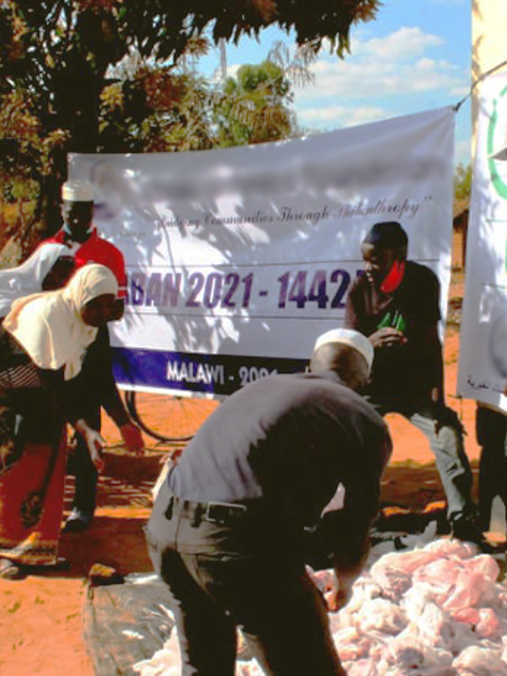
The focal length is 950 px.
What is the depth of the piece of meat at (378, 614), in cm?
398.2
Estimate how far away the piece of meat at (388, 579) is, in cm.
442.6
